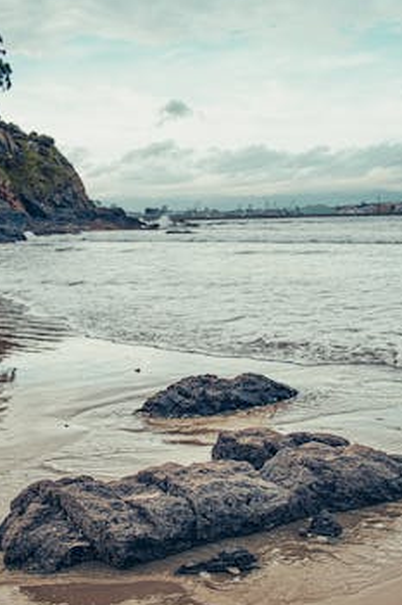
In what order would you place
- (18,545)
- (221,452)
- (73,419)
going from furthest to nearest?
(73,419), (221,452), (18,545)

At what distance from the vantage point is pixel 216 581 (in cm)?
443

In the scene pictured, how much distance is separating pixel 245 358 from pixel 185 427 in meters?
4.40

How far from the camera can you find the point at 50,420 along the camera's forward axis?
811 centimetres

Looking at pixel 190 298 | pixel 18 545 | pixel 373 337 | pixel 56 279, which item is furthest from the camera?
pixel 56 279

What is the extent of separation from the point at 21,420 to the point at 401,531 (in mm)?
4490

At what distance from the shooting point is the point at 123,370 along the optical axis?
35.7ft

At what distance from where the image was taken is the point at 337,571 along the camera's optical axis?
4551 millimetres

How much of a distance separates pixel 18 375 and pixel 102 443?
139 inches

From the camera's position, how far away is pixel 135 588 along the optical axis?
4.37 metres

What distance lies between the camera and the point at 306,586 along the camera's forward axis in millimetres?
4347

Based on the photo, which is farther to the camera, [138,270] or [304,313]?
[138,270]

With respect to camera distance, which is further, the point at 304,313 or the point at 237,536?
the point at 304,313

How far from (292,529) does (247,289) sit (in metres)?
17.4

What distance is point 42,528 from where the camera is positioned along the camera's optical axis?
15.8ft

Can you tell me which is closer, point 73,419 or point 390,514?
point 390,514

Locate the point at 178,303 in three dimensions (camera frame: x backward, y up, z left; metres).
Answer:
(-19.15, -0.04, 0.57)

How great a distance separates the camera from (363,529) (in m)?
5.19

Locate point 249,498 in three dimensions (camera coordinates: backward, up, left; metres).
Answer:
(-5.29, -1.41, -0.35)

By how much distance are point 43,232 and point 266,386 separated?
239ft

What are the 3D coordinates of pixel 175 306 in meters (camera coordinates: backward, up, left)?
(-18.40, -0.12, 0.64)

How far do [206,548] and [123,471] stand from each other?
1.76 meters

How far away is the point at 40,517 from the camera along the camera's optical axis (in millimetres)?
4917
